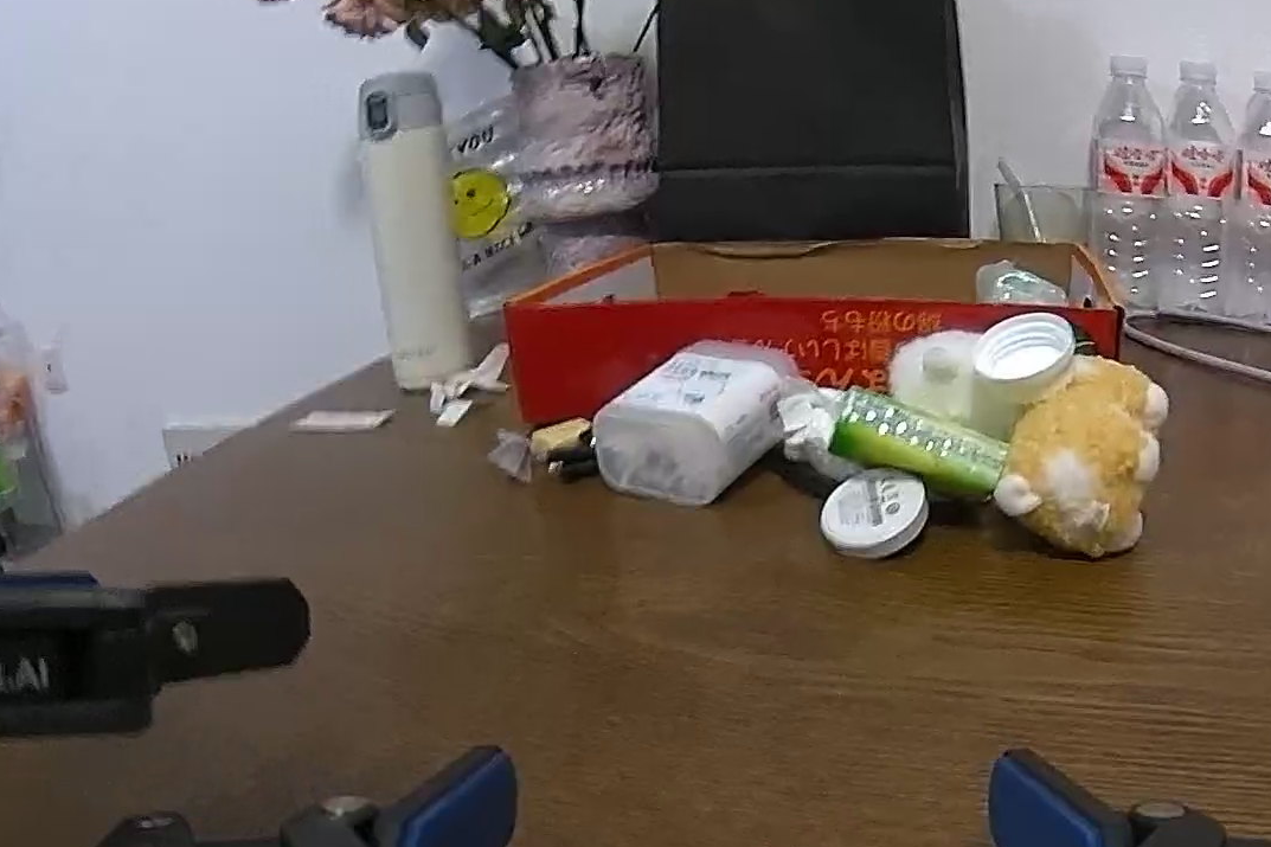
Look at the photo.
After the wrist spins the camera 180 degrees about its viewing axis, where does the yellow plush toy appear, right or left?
left

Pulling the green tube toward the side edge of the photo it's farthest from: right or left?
left

